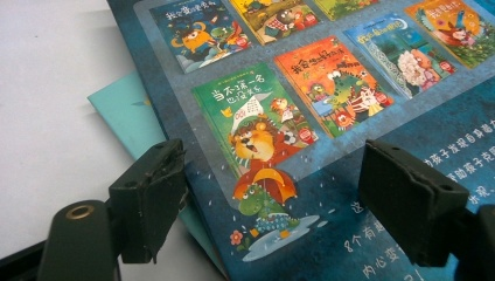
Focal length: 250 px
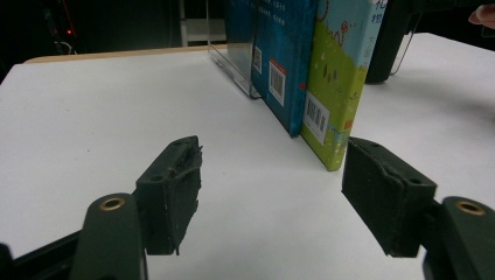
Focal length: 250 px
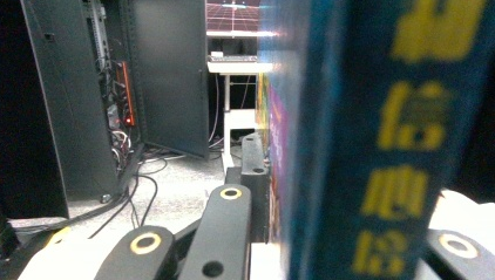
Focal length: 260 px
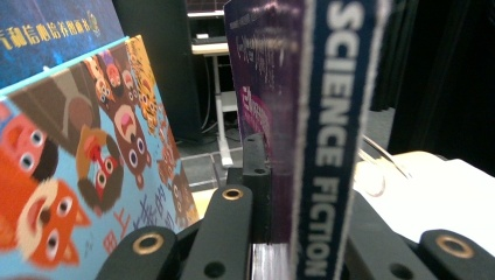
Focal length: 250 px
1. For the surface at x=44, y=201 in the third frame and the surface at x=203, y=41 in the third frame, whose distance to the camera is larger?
The surface at x=203, y=41 in the third frame, it's more distant.
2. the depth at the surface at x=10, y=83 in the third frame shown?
It's 903 millimeters away.
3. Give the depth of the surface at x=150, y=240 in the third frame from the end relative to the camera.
I'd say 72 millimeters.
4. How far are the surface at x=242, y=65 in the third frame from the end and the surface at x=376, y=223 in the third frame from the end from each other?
About 283 millimeters apart.
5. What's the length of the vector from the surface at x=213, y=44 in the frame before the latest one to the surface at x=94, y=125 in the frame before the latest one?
~805 millimeters
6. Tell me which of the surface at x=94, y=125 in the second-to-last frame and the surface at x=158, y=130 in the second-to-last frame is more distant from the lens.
That would be the surface at x=158, y=130 in the second-to-last frame.
